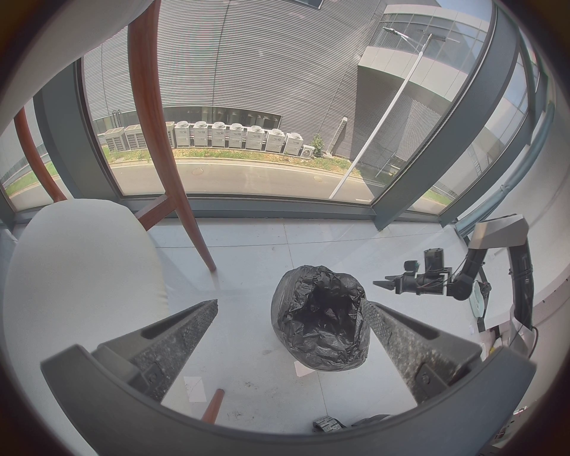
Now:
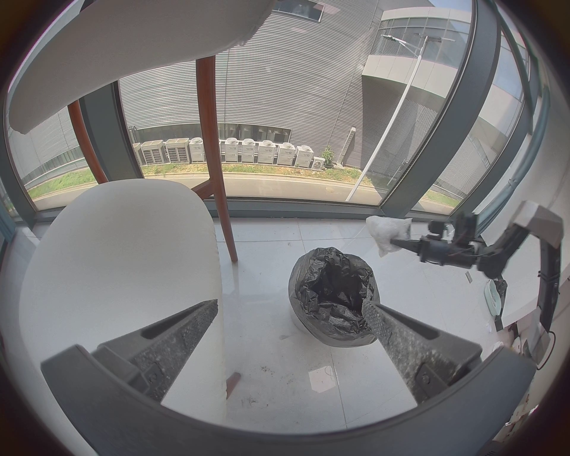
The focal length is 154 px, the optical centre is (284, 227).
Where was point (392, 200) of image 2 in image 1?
[386, 200]
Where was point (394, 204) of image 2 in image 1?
[387, 204]
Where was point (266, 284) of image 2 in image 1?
[248, 295]
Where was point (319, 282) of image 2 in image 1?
[305, 304]
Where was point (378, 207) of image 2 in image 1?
[370, 206]
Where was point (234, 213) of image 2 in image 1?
[215, 212]
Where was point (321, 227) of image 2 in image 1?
[308, 229]
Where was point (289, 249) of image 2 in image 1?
[274, 255]
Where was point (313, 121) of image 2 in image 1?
[306, 110]
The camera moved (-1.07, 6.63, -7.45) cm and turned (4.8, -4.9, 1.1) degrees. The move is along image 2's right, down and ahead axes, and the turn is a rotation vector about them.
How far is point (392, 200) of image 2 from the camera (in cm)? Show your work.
In image 1: (386, 200)
Lens distortion: too large to triangulate
Estimated depth ~ 87.8 cm
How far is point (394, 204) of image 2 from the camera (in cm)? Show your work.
In image 1: (387, 204)
Lens distortion: too large to triangulate
Estimated depth ~ 86.6 cm
